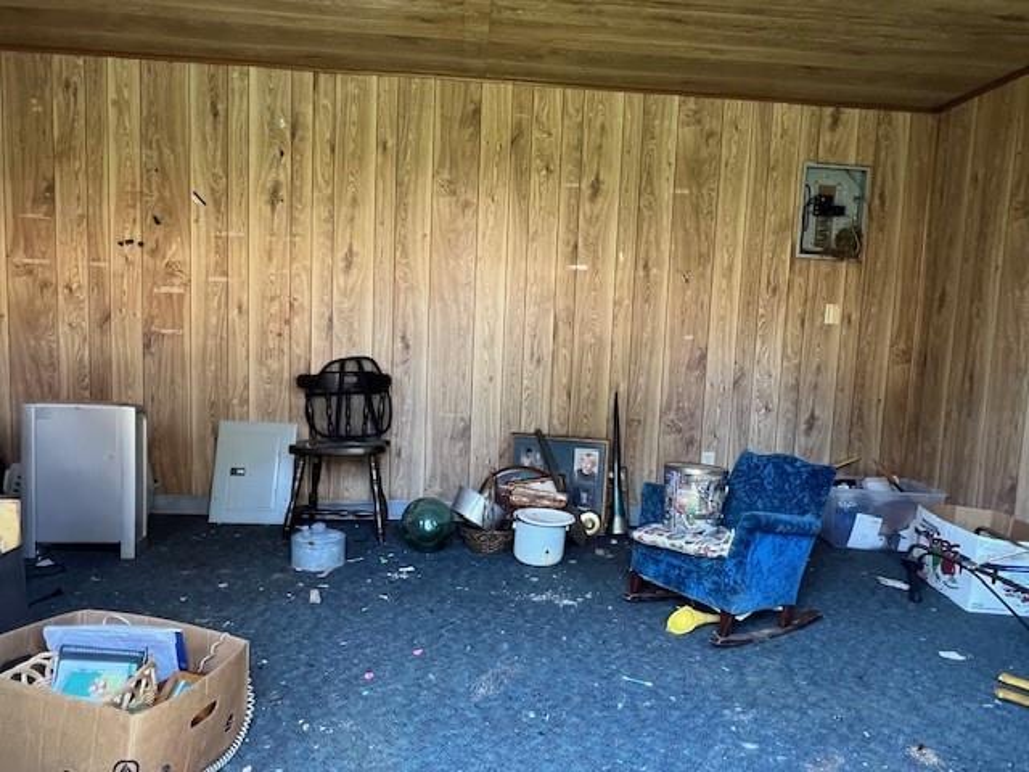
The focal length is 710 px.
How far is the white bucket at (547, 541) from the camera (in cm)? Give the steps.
Edges: (512, 523), (574, 522)
Physical size ≈ 28.8 cm
Size in pixels = √((574 - 512)² + (523 - 522)²) = 62 px
Distance from the camera = focal length · physical size / size in pixels = 710 · 28.8 / 62 = 329.8 cm
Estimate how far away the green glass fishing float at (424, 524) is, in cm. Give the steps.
Edges: (400, 523), (455, 523)
Physical size ≈ 26.6 cm
Size in pixels = 455 - 400 = 55 px
Distance from the camera = focal length · physical size / size in pixels = 710 · 26.6 / 55 = 343.4 cm
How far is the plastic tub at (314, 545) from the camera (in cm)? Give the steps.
Edges: (290, 548), (345, 548)
Physical size ≈ 24.9 cm
Size in pixels = 345 - 290 = 55 px
Distance from the camera = focal length · physical size / size in pixels = 710 · 24.9 / 55 = 321.4 cm
